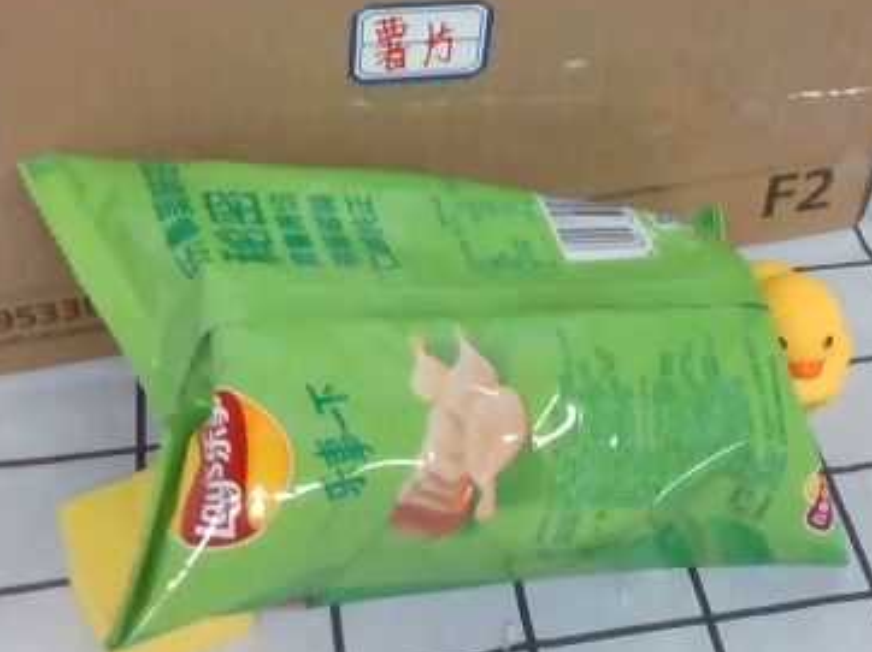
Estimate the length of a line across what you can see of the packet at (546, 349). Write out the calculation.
True size ≈ 16.4 cm
Endpoints: (147, 396), (769, 323)
Size in the image = √((769 − 147)² + (396 − 323)²) = 626 px
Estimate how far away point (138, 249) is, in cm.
35.4
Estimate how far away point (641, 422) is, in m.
0.37
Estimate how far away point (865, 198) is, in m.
0.51
